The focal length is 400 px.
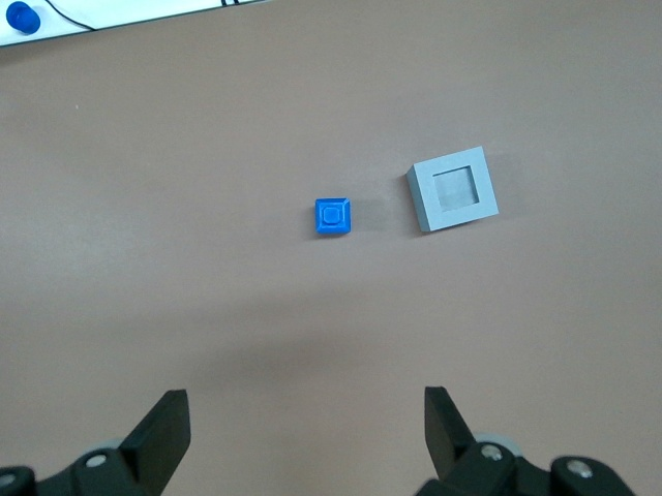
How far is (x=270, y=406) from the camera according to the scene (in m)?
0.61

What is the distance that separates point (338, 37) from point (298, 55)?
6.6 centimetres

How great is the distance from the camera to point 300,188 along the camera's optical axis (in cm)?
60.5

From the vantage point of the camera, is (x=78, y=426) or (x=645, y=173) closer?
(x=645, y=173)

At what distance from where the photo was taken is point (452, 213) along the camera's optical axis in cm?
51.7

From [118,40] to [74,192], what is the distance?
0.25m

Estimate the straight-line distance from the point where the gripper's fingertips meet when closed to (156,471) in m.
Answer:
0.06

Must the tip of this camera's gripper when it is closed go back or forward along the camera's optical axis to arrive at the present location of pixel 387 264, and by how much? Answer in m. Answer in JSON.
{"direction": "forward", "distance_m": 0.446}

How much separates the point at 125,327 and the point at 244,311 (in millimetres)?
190

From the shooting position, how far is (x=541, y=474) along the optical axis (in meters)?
0.09

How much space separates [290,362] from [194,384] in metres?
0.15

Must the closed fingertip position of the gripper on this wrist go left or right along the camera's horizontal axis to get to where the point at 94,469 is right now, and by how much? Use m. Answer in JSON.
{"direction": "left", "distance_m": 0.047}

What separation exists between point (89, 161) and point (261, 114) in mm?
281

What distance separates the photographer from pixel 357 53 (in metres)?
0.59

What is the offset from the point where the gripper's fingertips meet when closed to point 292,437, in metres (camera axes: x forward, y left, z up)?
(0.454, 0.057, -0.237)

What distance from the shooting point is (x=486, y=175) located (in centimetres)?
51.4

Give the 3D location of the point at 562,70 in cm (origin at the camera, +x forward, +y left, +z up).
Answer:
(57.9, -33.2, 26.1)

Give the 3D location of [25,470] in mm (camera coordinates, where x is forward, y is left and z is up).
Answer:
(105, 83, -59)

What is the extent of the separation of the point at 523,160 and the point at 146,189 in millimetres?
574

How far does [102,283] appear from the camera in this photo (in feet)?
2.03

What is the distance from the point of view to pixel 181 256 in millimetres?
616

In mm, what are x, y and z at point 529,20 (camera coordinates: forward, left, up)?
(579, -284, 336)

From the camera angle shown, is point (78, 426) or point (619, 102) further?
point (78, 426)

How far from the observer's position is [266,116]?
1.984 feet
